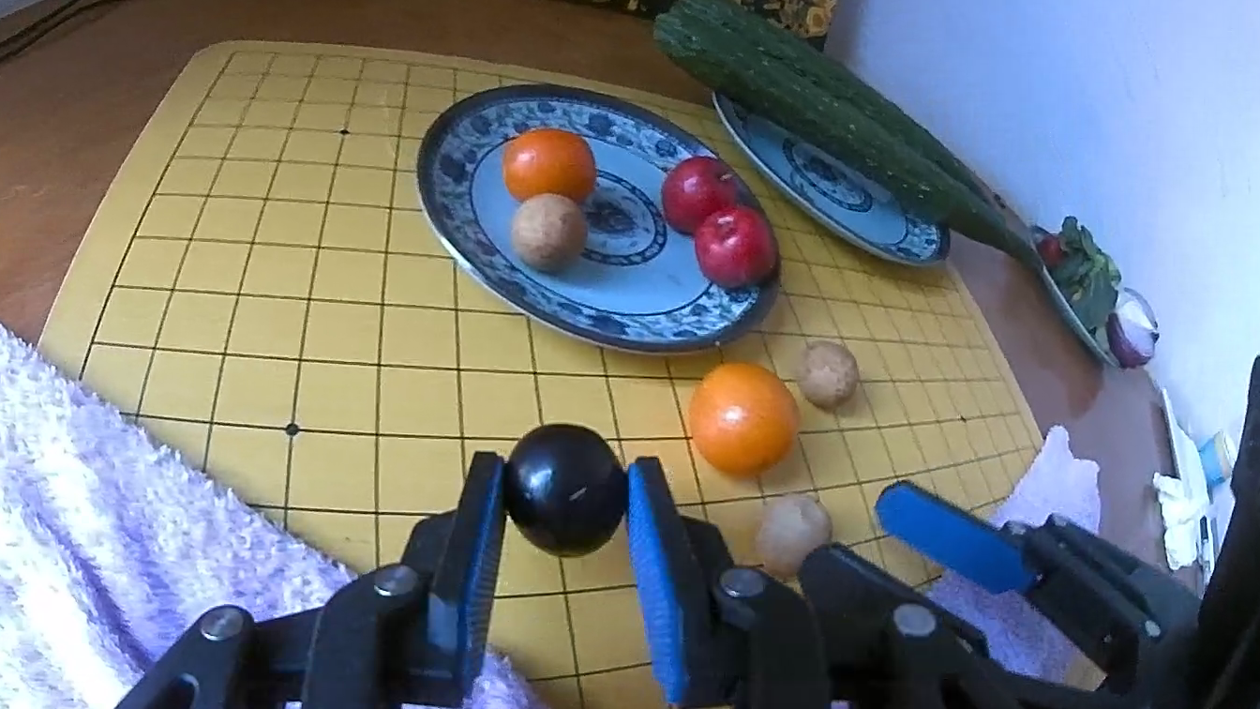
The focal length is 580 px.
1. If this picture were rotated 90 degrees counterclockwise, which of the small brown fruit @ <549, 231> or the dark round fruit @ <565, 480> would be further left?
the small brown fruit
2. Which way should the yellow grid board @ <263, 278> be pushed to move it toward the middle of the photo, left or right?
right
